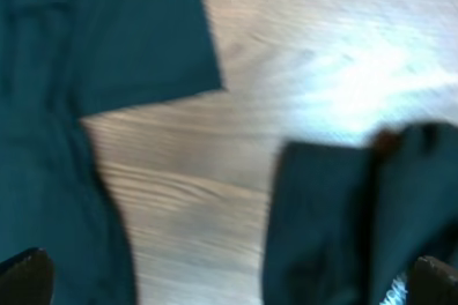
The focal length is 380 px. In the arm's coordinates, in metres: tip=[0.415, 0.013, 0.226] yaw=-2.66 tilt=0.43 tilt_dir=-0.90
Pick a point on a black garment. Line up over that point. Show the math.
Black garment: at (456, 198)
Spot straight below the gripper: (254, 168)
Offset right in the picture ≈ 0.158 m
Offset up in the picture ≈ -0.017 m
Picture right, in the arm's axes = (cos(yaw), sin(yaw)) = (cos(-2.66), sin(-2.66)) = (-0.886, -0.463)
Picture up, in the arm's axes = (-sin(yaw), cos(yaw)) = (0.463, -0.886)
Move = offset right * picture right + offset up * picture up = 0.158 * (-0.886, -0.463) + (-0.017) * (0.463, -0.886) = (-0.148, -0.058) m
Goal = tip + move = (0.415, 0.013) + (-0.148, -0.058) = (0.267, -0.045) m
Length of the move = sqrt((-0.148)^2 + (-0.058)^2) = 0.159 m
Lined up already (within 0.02 m)? 0.159 >= 0.02, so no
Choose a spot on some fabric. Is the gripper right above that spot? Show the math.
Fabric: at (54, 36)
Spot straight below the gripper: (254, 168)
Offset right in the picture ≈ -0.171 m
Offset up in the picture ≈ 0.111 m
Picture right, in the arm's axes = (cos(yaw), sin(yaw)) = (cos(-2.66), sin(-2.66)) = (-0.886, -0.463)
Picture up, in the arm's axes = (-sin(yaw), cos(yaw)) = (0.463, -0.886)
Move = offset right * picture right + offset up * picture up = -0.171 * (-0.886, -0.463) + 0.111 * (0.463, -0.886) = (0.203, -0.019) m
Goal = tip + move = (0.415, 0.013) + (0.203, -0.019) = (0.618, -0.006) m
Length of the move = sqrt(0.203^2 + (-0.019)^2) = 0.204 m
Lined up (within 0.02 m)? 0.204 >= 0.02, so no
